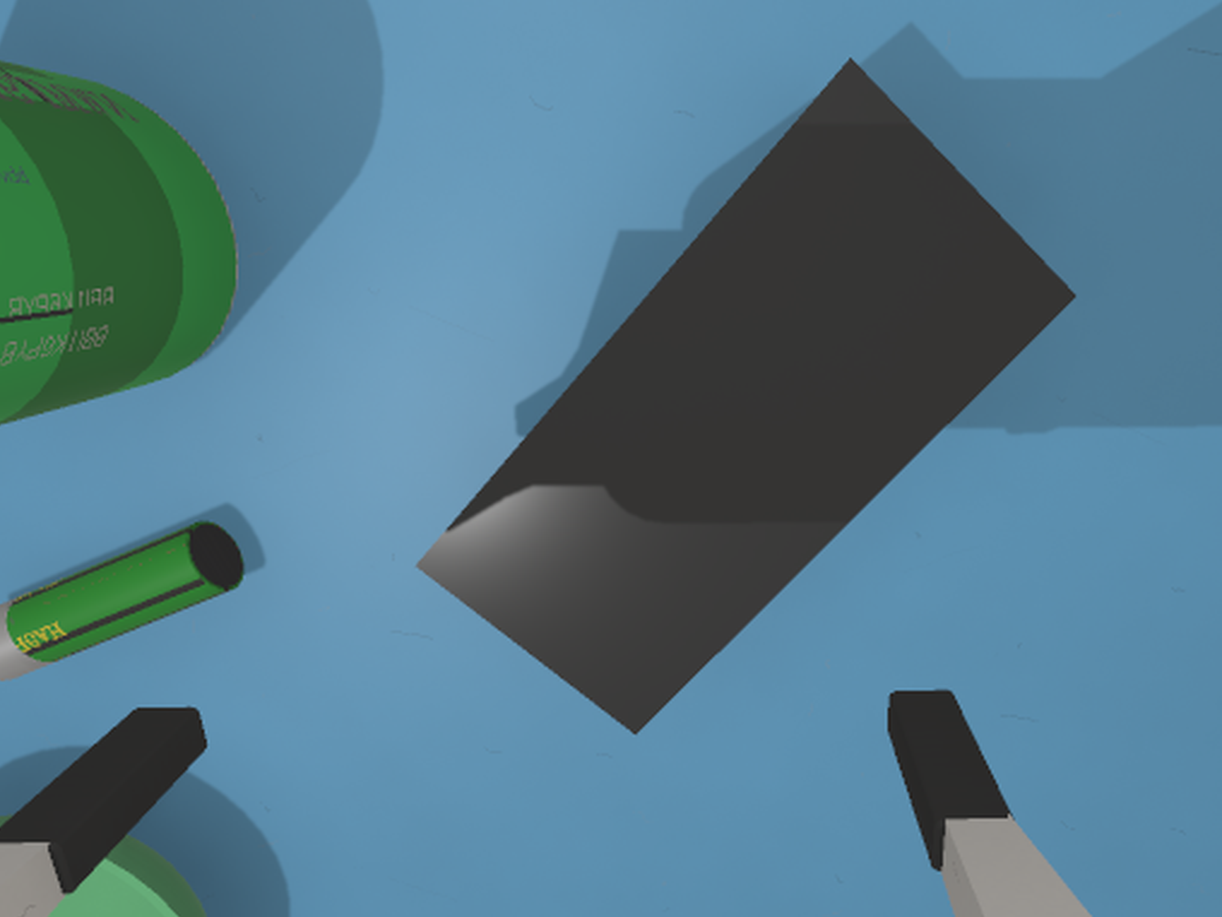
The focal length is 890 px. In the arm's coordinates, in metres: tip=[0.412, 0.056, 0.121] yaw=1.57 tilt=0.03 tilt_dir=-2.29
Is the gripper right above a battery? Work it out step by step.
Battery: at (104, 600)
Going straight down, the gripper lands at: (603, 573)
Gap right in the picture: about -0.122 m
Gap up in the picture: about -0.016 m
Picture right, in the arm's axes = (cos(yaw), sin(yaw)) = (cos(1.57), sin(1.57)) = (0.001, 1.000)
Picture up, in the arm's axes = (-sin(yaw), cos(yaw)) = (-1.000, 0.001)
Move = gap right * picture right + gap up * picture up = -0.122 * (0.001, 1.000) + (-0.016) * (-1.000, 0.001) = (0.016, -0.122) m
Goal = tip + move = (0.412, 0.056) + (0.016, -0.122) = (0.428, -0.066) m
Distance to move = sqrt(0.016^2 + (-0.122)^2) = 0.123 m
Lined up (within 0.02 m)? 0.123 >= 0.02, so no
